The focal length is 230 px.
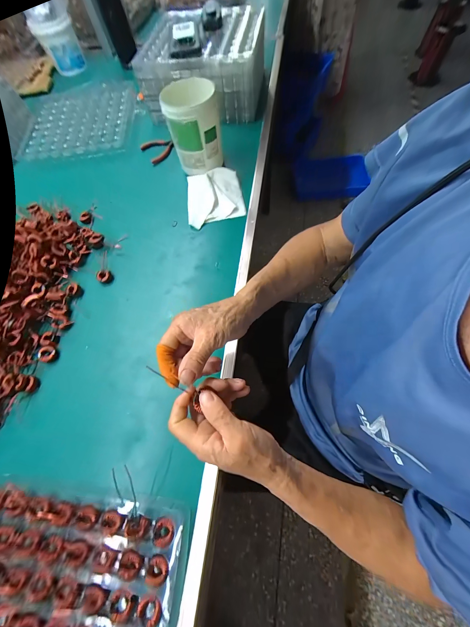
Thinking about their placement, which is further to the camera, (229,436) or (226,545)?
(226,545)

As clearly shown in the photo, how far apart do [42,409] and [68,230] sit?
32.9 cm

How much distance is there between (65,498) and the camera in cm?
29.8

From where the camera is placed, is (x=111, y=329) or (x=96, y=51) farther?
(x=96, y=51)

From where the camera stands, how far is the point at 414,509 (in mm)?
251

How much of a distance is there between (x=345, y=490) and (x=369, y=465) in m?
0.134

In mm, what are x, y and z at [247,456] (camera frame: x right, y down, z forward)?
(11, 134, 218)

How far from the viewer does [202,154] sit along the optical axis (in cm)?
47.9

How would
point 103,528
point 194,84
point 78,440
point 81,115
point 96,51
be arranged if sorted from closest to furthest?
point 103,528 < point 78,440 < point 194,84 < point 81,115 < point 96,51

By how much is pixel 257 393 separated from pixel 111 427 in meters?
0.315

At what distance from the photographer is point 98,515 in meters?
0.289

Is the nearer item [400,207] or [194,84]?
[400,207]

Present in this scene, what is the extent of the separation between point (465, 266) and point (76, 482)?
0.467m

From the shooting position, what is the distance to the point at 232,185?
1.689ft

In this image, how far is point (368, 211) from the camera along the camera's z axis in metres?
0.260

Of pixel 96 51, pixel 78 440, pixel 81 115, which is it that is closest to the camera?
pixel 78 440

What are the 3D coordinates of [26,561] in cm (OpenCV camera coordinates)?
(-25.0, 29.6, 27.6)

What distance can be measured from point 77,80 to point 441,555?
1.334 metres

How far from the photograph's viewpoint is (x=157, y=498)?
293mm

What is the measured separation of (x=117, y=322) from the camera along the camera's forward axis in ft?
1.371

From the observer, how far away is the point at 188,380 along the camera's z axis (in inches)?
9.46

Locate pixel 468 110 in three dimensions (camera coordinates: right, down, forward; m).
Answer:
(0.171, -0.148, 0.171)

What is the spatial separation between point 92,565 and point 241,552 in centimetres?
78.9
